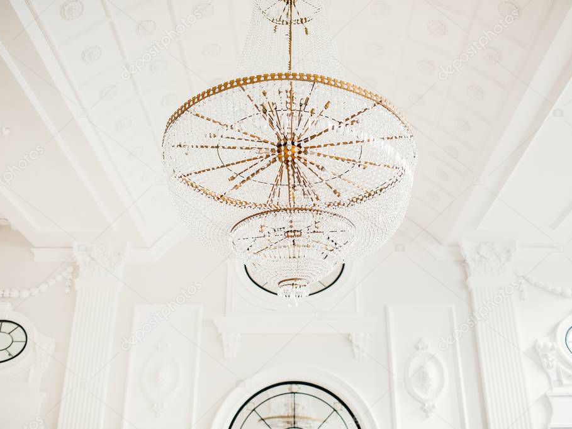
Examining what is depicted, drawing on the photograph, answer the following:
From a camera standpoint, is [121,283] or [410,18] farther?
[121,283]

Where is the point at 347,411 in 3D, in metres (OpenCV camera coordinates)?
(0.78, 2.50, 6.68)

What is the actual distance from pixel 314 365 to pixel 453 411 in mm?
1807

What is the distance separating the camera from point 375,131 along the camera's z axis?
3148mm

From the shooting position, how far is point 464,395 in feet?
21.7

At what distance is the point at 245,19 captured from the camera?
512 centimetres

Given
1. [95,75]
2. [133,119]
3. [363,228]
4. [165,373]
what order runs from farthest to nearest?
1. [165,373]
2. [133,119]
3. [95,75]
4. [363,228]

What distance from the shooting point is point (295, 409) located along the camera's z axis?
6.68 m

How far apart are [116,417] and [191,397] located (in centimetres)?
97

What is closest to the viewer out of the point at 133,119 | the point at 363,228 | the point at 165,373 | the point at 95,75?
the point at 363,228

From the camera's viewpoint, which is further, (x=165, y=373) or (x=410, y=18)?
(x=165, y=373)

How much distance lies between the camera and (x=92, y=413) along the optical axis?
6.60m

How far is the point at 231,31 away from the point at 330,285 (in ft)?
12.0

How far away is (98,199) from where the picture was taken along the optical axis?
6.24m

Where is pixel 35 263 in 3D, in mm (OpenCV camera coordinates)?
(-3564, 703, 7485)

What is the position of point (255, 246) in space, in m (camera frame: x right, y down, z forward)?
(-0.22, 0.23, 3.71)

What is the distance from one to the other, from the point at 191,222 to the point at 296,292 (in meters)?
0.95

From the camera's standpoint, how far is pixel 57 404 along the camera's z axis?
6.70 metres

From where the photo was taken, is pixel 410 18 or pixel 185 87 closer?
pixel 410 18

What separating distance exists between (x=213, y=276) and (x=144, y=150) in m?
2.14

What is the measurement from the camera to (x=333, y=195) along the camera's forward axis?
3.35 meters

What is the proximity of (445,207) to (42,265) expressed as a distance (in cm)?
564

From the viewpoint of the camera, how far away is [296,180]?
3490 millimetres
